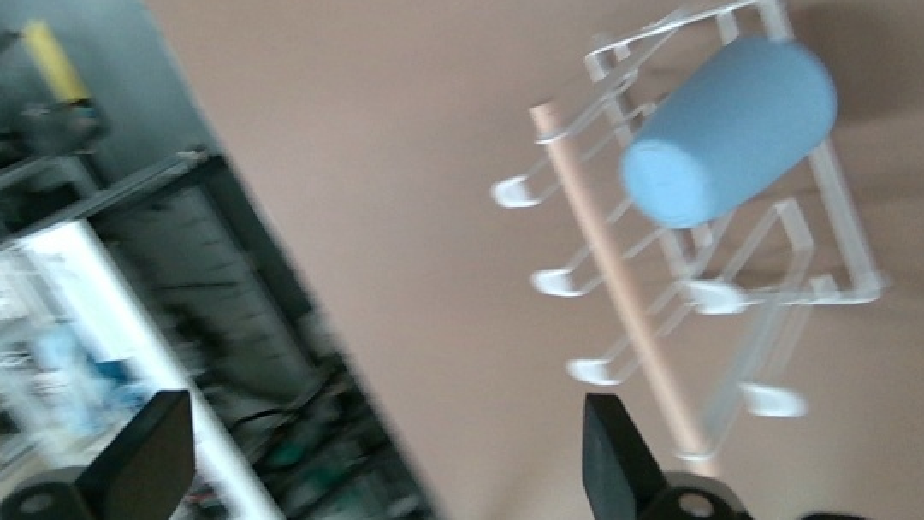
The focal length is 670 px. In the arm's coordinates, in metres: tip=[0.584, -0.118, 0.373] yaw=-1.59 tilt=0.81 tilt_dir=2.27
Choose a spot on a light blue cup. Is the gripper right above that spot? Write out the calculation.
Light blue cup: at (729, 132)
Spot straight below the gripper: (760, 39)
Offset right in the picture ≈ 0.013 m (measured parallel to the ground, though from here the point appears left of the landing spot)
Offset up in the picture ≈ -0.019 m
Picture right, in the arm's axes = (cos(yaw), sin(yaw)) = (cos(-1.59), sin(-1.59)) = (-0.019, -1.000)
Picture up, in the arm's axes = (-sin(yaw), cos(yaw)) = (1.000, -0.019)
Move = offset right × picture right + offset up × picture up = 0.013 × (-0.019, -1.000) + (-0.019) × (1.000, -0.019) = (-0.019, -0.013) m
Goal = tip + move = (0.584, -0.118) + (-0.019, -0.013) = (0.565, -0.131) m
Length of the move = √((-0.019)² + (-0.013)²) = 0.023 m
Lined up (within 0.02 m)? 0.023 ≥ 0.02, so no
